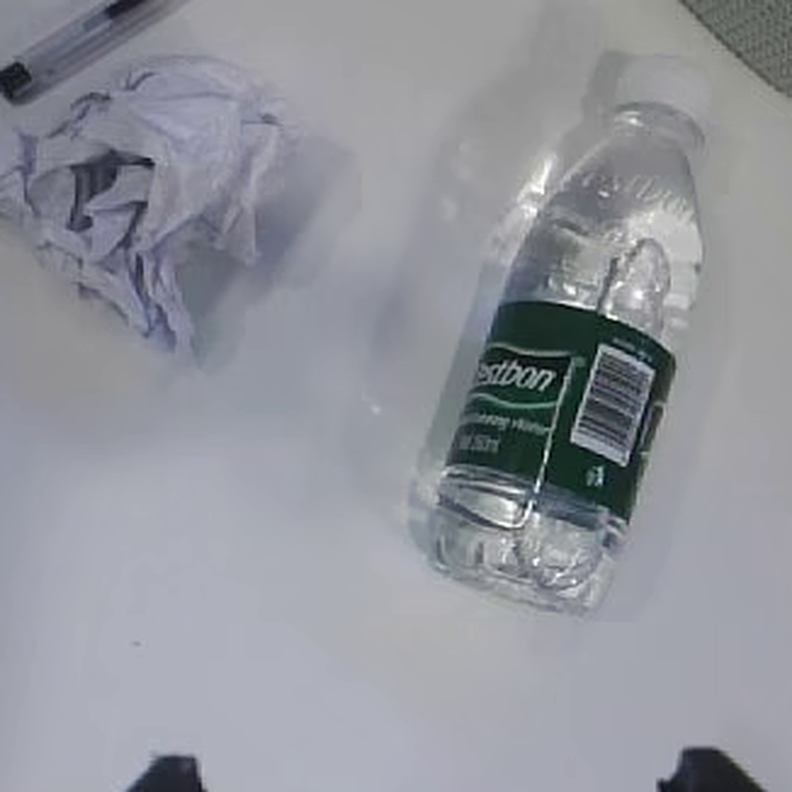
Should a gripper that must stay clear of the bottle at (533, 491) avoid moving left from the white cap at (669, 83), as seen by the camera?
yes
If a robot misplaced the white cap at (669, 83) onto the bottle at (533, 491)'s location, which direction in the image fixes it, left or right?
right
